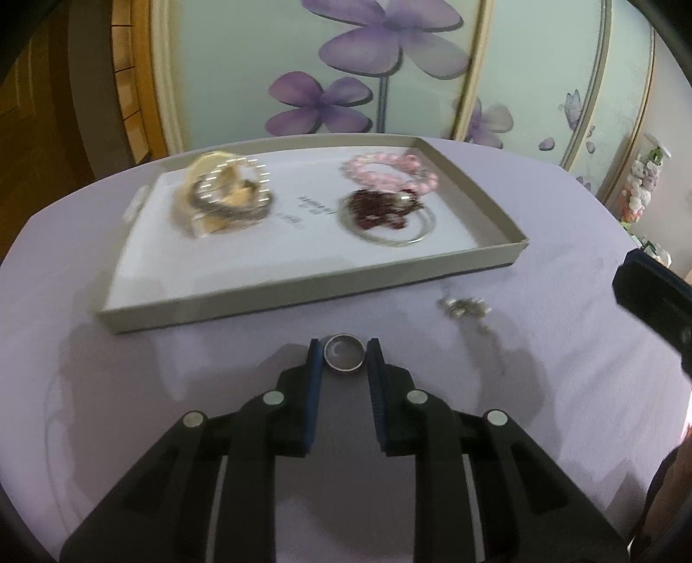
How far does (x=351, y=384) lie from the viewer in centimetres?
12.1

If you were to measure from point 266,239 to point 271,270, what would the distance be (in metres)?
0.030

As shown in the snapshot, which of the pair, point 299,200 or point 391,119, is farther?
point 391,119

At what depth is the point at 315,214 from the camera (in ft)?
0.655

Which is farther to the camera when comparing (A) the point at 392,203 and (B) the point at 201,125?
(B) the point at 201,125

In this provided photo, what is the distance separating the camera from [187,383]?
0.110m

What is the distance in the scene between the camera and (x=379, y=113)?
0.611m

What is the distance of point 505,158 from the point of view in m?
0.368

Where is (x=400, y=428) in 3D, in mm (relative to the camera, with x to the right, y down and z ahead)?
(16, 42, 67)

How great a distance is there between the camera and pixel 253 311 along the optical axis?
141mm

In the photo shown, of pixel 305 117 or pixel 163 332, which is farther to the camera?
pixel 305 117

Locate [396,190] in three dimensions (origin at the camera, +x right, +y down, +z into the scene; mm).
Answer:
(46, -83, 226)

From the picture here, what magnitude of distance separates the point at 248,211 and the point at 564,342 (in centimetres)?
24.5

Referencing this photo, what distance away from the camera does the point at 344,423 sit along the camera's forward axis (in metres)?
0.108

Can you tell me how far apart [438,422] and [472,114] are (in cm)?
93.9

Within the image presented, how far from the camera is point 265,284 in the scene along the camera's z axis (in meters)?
0.122

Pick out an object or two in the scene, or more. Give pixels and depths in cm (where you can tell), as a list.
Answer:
- silver ring [344, 353]
- pearl earring [463, 306]: 15.3 cm
- silver bangle [400, 242]
- cardboard tray [303, 286]: 13.1 cm
- pink bead bracelet [389, 171]

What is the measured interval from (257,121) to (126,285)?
583 millimetres
